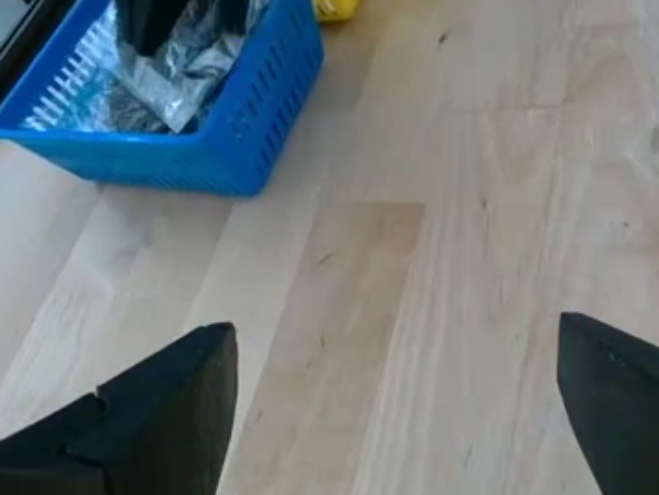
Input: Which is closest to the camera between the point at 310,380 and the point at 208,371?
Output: The point at 208,371.
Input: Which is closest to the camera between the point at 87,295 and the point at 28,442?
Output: The point at 28,442.
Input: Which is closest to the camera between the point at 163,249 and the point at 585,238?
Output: The point at 585,238.
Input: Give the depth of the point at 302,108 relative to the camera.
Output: 301 millimeters.
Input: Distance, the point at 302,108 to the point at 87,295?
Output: 141 millimeters.
